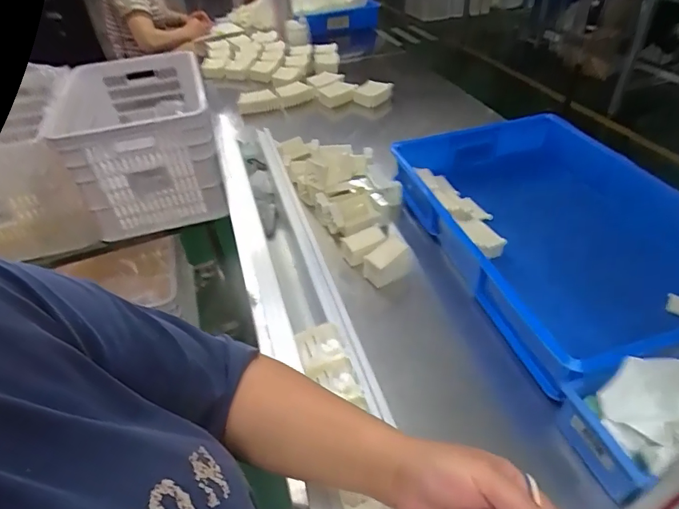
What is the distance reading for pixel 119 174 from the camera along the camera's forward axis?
1.09 m

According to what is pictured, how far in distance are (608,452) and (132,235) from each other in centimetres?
116.2

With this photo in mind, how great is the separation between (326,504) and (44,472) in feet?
0.83

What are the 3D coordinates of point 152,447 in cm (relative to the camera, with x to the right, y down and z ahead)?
(-10.3, 10.6, 23.8)

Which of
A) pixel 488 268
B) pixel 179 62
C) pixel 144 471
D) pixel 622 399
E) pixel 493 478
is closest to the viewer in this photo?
pixel 144 471

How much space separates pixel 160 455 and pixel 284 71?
60.22 inches

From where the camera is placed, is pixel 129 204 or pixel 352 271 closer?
pixel 352 271

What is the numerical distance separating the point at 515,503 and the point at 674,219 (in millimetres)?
868

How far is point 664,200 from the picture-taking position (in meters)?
0.88

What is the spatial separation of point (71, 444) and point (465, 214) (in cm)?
78.4

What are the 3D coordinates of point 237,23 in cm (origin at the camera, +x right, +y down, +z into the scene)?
(-50.8, -114.8, 215.6)

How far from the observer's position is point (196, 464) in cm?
25.6

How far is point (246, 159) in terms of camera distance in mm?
923

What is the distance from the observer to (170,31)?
75.01 inches

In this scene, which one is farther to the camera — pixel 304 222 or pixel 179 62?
pixel 179 62

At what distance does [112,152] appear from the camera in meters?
1.06

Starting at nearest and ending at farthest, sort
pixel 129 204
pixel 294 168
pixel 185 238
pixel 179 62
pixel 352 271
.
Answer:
pixel 352 271 → pixel 294 168 → pixel 129 204 → pixel 179 62 → pixel 185 238

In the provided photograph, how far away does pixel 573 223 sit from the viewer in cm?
103.7

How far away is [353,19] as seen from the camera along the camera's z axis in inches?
102.03

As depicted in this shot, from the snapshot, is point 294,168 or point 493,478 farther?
point 294,168

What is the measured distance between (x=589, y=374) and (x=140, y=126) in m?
1.05

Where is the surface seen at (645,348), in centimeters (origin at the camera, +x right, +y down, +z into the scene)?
(39.0, 12.1, 55.4)

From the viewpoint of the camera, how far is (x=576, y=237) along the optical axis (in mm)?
1043
